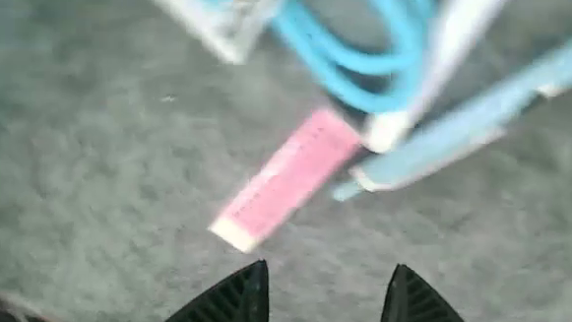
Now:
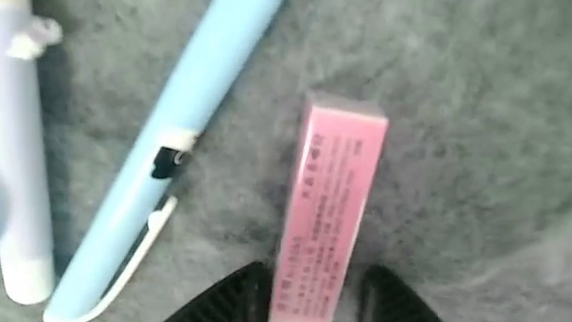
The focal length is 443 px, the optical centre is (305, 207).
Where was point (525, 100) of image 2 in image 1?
out of view
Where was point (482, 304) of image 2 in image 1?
out of view
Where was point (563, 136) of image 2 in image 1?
out of view
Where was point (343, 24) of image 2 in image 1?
out of view
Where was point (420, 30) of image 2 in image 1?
out of view
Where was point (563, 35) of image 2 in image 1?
out of view
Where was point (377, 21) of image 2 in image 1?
out of view
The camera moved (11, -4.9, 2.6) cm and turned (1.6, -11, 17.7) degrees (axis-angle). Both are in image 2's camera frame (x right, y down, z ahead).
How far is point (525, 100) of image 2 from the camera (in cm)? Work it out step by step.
Same point in image 1: out of view, so can't triangulate
Depth by eye ≈ 9.6 cm
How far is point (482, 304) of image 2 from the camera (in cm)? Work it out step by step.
Same point in image 1: out of view, so can't triangulate
Depth by eye ≈ 12.1 cm
